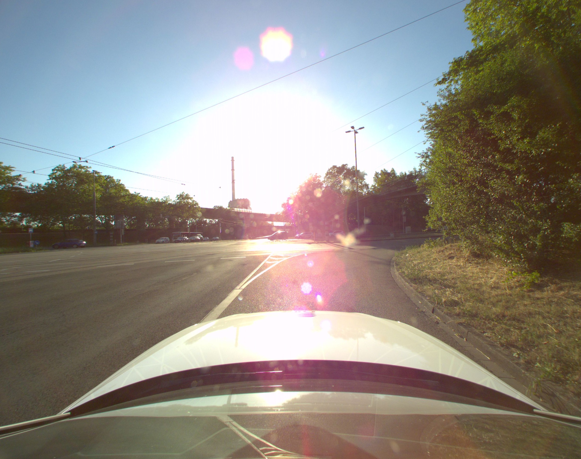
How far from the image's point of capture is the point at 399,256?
1100 centimetres

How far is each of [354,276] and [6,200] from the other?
238ft

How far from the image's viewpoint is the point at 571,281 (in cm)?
387

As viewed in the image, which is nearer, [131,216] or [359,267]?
[359,267]

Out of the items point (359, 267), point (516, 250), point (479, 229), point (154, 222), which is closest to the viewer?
point (516, 250)

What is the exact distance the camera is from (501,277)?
15.9 feet

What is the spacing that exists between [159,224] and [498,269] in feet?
246

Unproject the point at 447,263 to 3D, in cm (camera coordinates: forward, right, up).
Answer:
(725, 509, -115)

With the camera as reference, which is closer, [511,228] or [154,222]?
[511,228]

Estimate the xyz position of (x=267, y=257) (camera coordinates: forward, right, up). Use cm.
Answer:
(1291, -163, -174)

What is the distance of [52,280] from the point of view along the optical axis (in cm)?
762

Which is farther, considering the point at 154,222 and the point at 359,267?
the point at 154,222

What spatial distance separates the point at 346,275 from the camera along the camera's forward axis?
24.3 feet

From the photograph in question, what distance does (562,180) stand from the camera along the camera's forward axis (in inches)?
148

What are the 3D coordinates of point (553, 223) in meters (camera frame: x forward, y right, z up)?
(4.11, 4.90, 0.09)

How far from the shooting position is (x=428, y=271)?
6698mm

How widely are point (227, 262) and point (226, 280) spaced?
4572 mm

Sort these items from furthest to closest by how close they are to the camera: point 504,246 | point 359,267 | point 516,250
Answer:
point 359,267, point 504,246, point 516,250

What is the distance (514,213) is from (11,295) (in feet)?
41.6

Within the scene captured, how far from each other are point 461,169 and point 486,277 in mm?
2748

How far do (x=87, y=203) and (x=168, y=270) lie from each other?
56.4 m

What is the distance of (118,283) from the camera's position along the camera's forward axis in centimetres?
696

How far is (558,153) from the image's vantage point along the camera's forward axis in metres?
3.52
